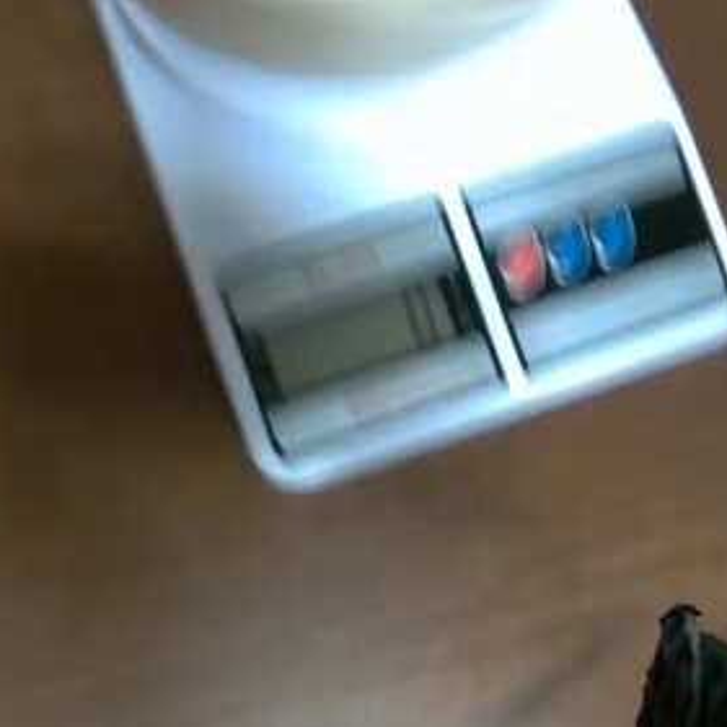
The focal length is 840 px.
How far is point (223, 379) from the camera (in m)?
0.23
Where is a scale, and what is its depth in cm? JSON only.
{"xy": [448, 226], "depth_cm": 23.5}
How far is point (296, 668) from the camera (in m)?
0.23
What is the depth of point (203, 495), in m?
0.24
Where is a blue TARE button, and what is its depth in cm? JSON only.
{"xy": [614, 226], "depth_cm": 23.9}
